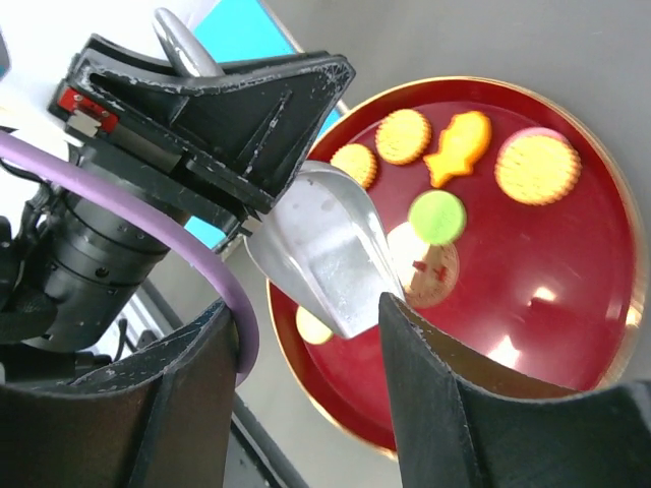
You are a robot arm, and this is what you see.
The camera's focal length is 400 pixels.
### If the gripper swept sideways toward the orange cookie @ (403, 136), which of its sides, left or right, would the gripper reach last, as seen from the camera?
Right

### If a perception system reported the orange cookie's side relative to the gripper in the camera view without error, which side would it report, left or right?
Right

